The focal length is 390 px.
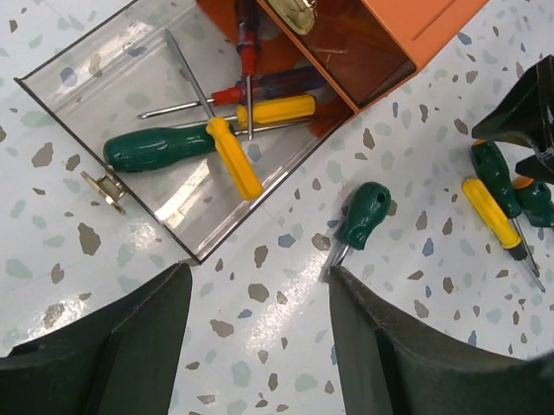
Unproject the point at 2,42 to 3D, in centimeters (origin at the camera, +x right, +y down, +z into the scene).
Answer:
(-20.6, -12.4, 28.9)

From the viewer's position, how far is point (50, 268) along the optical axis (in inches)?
11.06

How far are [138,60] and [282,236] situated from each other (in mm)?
189

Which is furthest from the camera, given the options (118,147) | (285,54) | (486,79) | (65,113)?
(486,79)

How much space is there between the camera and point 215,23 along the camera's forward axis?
336mm

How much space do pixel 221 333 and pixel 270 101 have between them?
0.195 meters

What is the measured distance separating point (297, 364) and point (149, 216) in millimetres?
173

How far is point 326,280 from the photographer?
0.341 meters

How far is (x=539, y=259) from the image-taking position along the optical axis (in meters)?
0.414

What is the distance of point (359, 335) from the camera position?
0.095m

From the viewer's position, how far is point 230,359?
309 mm

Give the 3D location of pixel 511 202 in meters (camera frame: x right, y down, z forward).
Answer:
(0.239, -0.006, 0.387)

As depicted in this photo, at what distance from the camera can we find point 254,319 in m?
0.319

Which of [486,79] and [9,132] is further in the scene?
[486,79]

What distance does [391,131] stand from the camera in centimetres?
37.9

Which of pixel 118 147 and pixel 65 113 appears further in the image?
pixel 65 113

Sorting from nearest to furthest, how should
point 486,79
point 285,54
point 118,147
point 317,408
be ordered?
point 118,147, point 317,408, point 285,54, point 486,79

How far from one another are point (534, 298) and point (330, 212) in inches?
9.89

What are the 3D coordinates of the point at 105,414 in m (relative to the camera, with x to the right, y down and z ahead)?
(-0.033, 0.040, 0.074)

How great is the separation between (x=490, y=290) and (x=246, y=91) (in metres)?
0.312

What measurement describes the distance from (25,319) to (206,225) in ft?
0.474

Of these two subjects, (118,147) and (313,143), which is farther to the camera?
(313,143)

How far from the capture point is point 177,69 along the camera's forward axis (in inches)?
12.83
